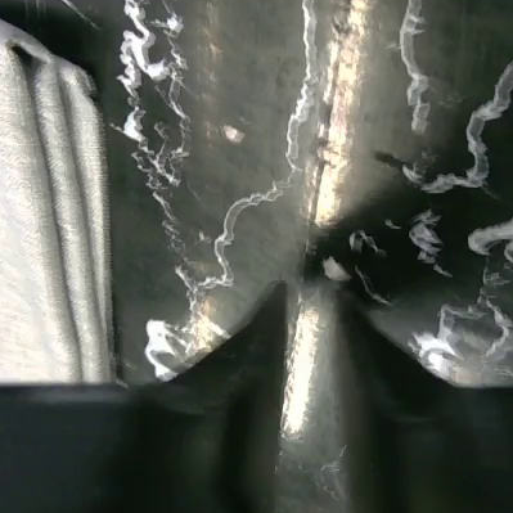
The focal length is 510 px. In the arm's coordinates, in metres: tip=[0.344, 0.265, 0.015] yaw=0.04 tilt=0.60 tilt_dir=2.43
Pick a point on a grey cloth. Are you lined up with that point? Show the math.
Grey cloth: pixel (4, 293)
Where the gripper would land if lowered straight down: (317, 288)
Offset right in the picture: about -0.158 m
Offset up in the picture: about -0.043 m
Picture right, in the arm's axes = (cos(yaw), sin(yaw)) = (cos(0.04), sin(0.04)) = (0.999, 0.040)
Picture up, in the arm's axes = (-sin(yaw), cos(yaw)) = (-0.040, 0.999)
Move = offset right * picture right + offset up * picture up = -0.158 * (0.999, 0.040) + (-0.043) * (-0.040, 0.999) = (-0.156, -0.049) m
New position = tip + move = (0.344, 0.265) + (-0.156, -0.049) = (0.188, 0.216) m
Length of the move = sqrt((-0.156)^2 + (-0.049)^2) = 0.164 m
Lined up (within 0.02 m)? 0.164 >= 0.02, so no
